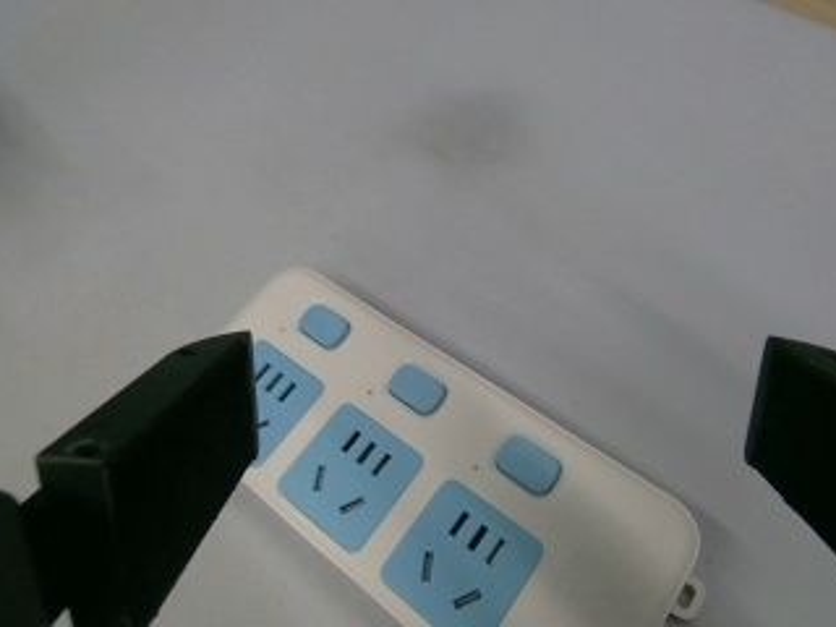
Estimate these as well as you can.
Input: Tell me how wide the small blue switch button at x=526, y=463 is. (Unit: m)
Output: Maybe 0.012 meters.
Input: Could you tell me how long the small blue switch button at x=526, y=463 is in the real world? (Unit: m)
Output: I make the small blue switch button at x=526, y=463 about 0.018 meters.
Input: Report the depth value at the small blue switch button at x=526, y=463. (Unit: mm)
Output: Maybe 162 millimeters.
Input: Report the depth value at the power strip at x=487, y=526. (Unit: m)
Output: Somewhere near 0.156 meters.
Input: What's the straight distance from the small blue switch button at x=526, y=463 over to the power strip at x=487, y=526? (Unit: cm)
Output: Approximately 2.0 centimeters.
